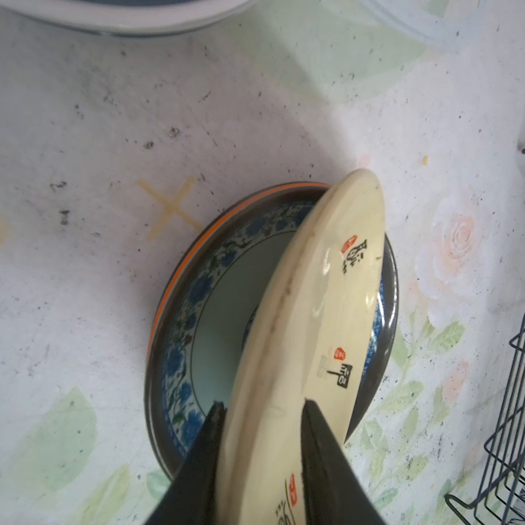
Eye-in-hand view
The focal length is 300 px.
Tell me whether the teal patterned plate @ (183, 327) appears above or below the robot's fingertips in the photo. above
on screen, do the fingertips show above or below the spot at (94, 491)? above
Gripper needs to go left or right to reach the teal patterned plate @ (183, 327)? left
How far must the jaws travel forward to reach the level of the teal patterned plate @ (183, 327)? 3.3 cm
